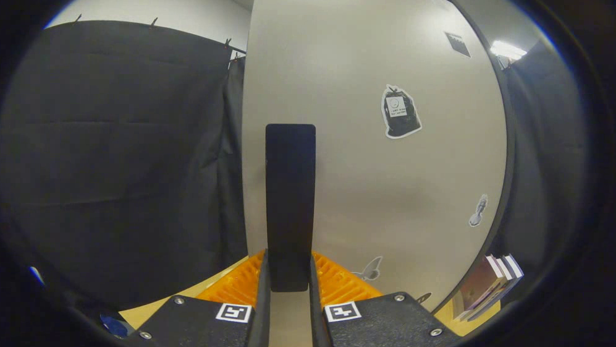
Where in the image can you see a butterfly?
(371, 269)

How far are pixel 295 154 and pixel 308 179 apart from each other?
0.018 metres

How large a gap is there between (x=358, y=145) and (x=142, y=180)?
2.538 feet

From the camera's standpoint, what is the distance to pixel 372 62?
0.148 metres

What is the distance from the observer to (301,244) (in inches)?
4.84

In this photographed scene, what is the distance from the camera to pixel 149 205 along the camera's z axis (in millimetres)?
591

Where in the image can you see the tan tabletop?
[136, 318]

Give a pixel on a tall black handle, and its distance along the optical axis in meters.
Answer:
(291, 182), 0.116 meters

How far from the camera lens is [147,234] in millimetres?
564

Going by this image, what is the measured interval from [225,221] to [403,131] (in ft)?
2.866

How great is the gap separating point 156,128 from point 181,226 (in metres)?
0.469

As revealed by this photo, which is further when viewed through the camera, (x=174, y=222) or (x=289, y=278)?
(x=174, y=222)

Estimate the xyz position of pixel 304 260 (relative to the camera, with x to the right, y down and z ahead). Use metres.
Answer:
(-0.001, 0.067, 0.124)

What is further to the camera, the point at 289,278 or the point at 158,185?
the point at 158,185

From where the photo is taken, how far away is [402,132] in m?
0.153

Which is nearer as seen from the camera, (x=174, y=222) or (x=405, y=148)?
(x=405, y=148)

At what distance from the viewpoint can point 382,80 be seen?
5.90 inches

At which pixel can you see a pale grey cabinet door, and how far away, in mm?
[373, 182], 162 mm

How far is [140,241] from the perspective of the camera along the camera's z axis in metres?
0.533

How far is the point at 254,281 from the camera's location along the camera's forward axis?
0.097m

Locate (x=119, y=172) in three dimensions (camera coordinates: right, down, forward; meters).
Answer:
(-0.668, 0.004, 0.489)

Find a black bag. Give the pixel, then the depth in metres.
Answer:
(401, 112), 0.151 metres
